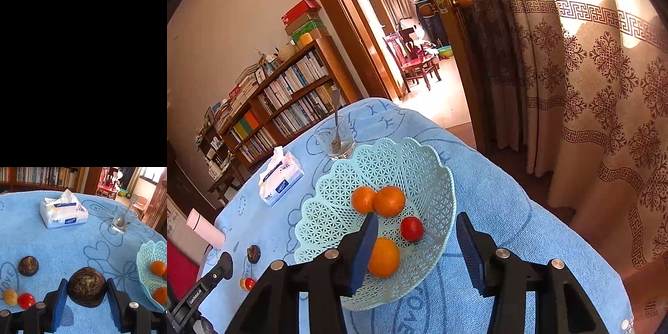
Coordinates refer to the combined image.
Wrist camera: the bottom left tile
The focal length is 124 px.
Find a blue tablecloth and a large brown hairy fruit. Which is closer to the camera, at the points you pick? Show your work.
Blue tablecloth: at (40, 246), depth ~ 27.2 cm
Large brown hairy fruit: at (86, 286), depth ~ 11.2 cm
Compare the depths: 11.2 < 27.2
Closer to the camera: large brown hairy fruit
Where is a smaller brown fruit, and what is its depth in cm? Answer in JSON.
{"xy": [28, 266], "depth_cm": 20.8}
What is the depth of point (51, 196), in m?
0.42
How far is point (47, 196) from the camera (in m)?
0.41
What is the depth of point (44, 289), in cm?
20.6
